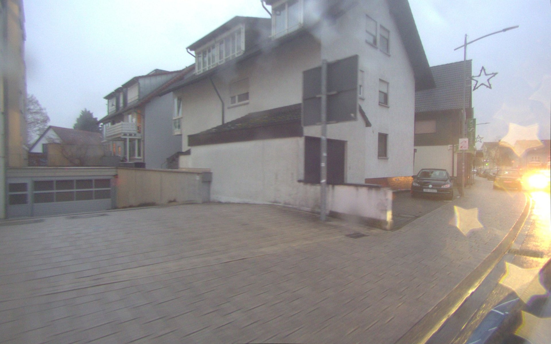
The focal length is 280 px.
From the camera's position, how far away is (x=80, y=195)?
19298 mm

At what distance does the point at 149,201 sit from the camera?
1592 cm

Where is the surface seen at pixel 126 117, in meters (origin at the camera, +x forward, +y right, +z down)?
(27.35, -13.94, -4.77)

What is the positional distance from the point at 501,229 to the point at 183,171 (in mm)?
11295

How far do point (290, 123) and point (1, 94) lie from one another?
17002mm

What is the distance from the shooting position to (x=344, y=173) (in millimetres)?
10551

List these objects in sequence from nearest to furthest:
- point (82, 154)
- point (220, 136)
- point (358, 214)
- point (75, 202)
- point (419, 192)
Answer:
1. point (358, 214)
2. point (220, 136)
3. point (419, 192)
4. point (75, 202)
5. point (82, 154)

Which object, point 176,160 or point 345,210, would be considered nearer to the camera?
point 345,210

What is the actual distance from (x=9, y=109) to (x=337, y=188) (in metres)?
23.3

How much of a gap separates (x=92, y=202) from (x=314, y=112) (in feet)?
60.8

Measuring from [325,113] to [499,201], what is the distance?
11242 mm

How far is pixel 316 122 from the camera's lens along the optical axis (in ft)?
25.2

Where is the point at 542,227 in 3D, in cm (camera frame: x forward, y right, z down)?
(771, 731, 153)

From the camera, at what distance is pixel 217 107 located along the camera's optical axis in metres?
17.5

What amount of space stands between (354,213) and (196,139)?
7888 mm

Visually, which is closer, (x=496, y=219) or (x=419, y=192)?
(x=496, y=219)

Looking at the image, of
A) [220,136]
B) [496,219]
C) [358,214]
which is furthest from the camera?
[220,136]

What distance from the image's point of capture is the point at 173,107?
22.1 meters

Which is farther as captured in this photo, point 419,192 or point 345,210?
point 419,192

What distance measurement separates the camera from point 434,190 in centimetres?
1333

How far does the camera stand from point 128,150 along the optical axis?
89.6 ft

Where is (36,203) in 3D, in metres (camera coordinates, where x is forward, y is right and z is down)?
(17.86, -14.77, 2.10)

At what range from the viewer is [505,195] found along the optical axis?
16.7 metres
